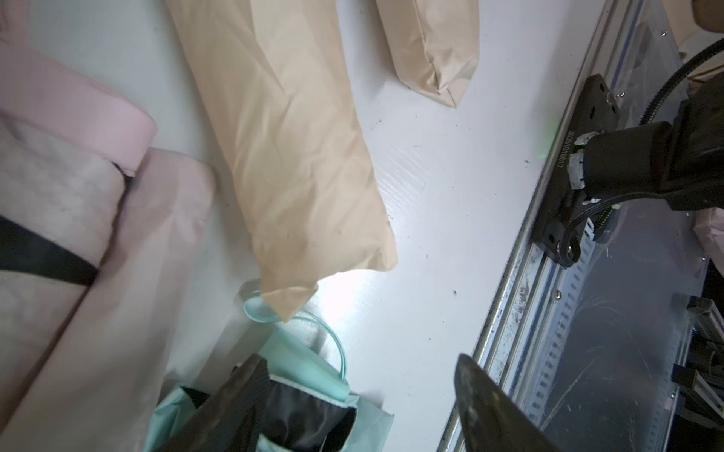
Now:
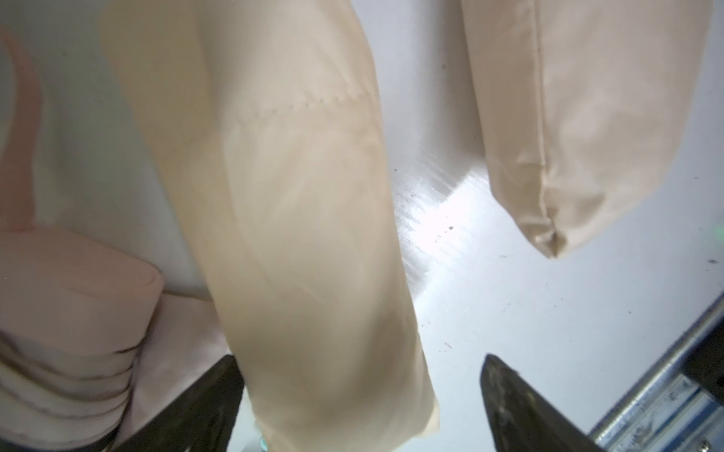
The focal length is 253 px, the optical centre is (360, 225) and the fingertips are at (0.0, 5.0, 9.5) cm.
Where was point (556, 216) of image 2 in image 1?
[433, 61]
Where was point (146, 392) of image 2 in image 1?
[129, 233]
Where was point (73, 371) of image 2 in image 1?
[77, 168]
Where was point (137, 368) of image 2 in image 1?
[125, 207]
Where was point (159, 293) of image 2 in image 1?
[149, 145]
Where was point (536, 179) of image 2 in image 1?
[421, 45]
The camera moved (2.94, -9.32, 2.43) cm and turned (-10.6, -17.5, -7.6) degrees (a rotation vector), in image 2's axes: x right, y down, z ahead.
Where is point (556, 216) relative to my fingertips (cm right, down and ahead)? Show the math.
Match in image 1: (433, 61)
Lens distortion: small
With the camera's turn undone = (433, 61) rotated by (10.6, 17.5, 7.6) degrees = (587, -36)
Shift in y = -36 − 216 = -252 px
Pixels from centre = -36 − 225 = -261 px
Depth = (focal length × move down − pixels from centre × move ahead) / shift = (253 × (-9.32) − (-261) × 2.43) / (-252) = (-2357.96 − (-634.23)) / (-252) = -1723.73 / (-252) = 6.8 cm
Right of the camera = (x − centre x) × depth / focal length = (556 − 360) × 6.8 / 253 = 5.3 cm
Down from the camera = (y − centre y) × depth / focal length = (216 − 225) × 6.8 / 253 = -0.2 cm
Offset = (right, down, depth) − fingertips = (5.3, -0.2, 6.8) − (0.0, 5.0, 9.5) = (5.3, -5.2, -2.7) cm
Is that point where the fingertips would close? no
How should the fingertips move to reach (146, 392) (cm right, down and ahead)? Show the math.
Match in image 1: (129, 233)
Lens distortion: small
With the camera's turn undone = (129, 233) rotated by (10.6, 17.5, 7.6) degrees = (243, 168)
Shift in y = 168 − 392 = -224 px
Pixels from centre = 168 − 225 = -57 px
Depth = (focal length × move down − pixels from centre × move ahead) / shift = (253 × (-9.32) − (-57) × 2.43) / (-224) = (-2357.96 − (-138.51)) / (-224) = -2219.45 / (-224) = 9.9 cm
Right of the camera ≈ -8.4 cm
Down from the camera ≈ 6.2 cm
Offset = (right, down, depth) − fingertips = (-8.4, 6.2, 9.9) − (0.0, 5.0, 9.5) = (-8.4, 1.2, 0.4) cm
Is that point where the fingertips would close? no
